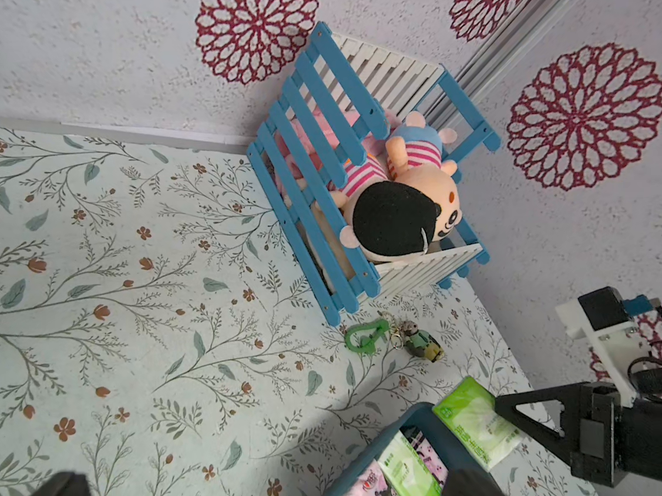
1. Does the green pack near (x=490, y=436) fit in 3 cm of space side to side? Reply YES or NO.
NO
